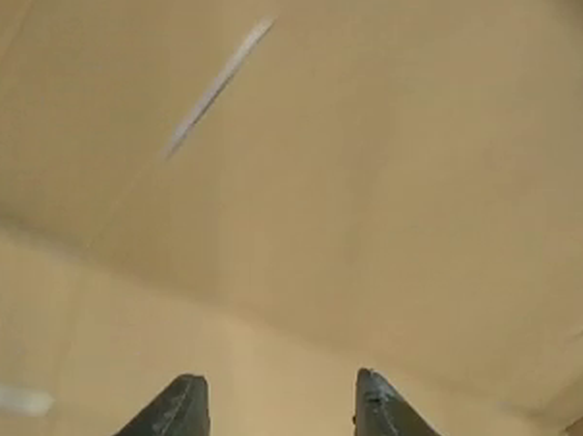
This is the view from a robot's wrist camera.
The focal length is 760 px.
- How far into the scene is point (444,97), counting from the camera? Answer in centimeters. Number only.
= 27.3
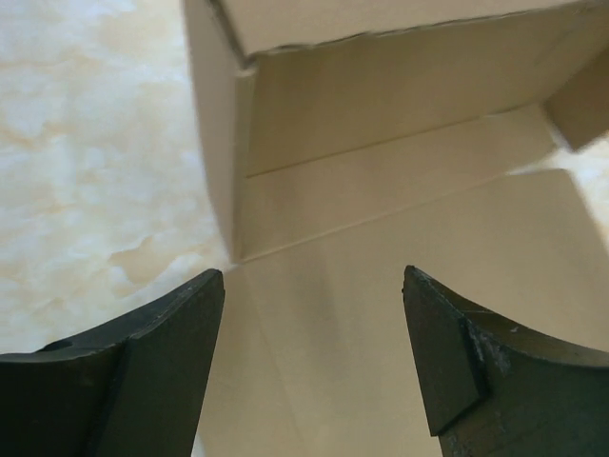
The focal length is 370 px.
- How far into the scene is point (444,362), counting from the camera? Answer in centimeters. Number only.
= 10.0
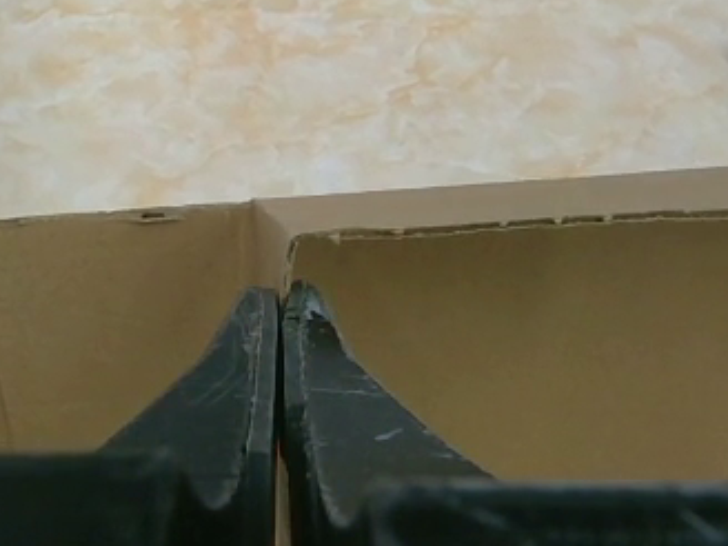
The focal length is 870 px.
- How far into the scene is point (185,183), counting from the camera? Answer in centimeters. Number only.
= 41.7
